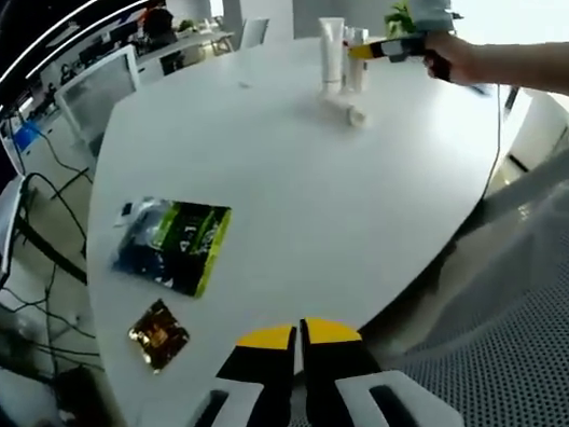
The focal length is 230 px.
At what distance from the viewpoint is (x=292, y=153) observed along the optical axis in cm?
33.4

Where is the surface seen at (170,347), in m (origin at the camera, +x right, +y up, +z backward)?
(-0.117, -0.134, -0.181)

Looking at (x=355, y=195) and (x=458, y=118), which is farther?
(x=458, y=118)

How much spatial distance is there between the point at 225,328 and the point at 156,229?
161mm

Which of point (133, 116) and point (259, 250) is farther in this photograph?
point (133, 116)

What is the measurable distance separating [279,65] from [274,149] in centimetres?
49.8

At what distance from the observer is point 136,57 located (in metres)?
2.52

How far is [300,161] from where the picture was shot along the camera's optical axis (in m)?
0.32

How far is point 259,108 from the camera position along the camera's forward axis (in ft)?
1.45

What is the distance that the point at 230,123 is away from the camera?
0.41 m

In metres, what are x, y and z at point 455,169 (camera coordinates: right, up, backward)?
(0.276, 0.072, -0.291)

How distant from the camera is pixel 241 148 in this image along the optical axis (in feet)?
1.17

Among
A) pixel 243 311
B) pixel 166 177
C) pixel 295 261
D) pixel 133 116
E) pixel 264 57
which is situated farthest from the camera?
pixel 264 57

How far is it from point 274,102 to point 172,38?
369.1cm

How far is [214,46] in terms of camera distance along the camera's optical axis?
332.9 centimetres

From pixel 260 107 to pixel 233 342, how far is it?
429 millimetres

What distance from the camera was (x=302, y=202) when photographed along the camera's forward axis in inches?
10.85

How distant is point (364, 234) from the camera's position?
0.786 ft

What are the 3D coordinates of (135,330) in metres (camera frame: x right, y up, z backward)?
(-0.169, -0.129, -0.191)

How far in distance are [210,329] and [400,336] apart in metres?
0.18

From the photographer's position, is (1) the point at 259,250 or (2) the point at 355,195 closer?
(1) the point at 259,250

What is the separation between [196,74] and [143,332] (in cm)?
85.4

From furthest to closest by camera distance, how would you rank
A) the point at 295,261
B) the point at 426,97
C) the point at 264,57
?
the point at 264,57 > the point at 426,97 > the point at 295,261
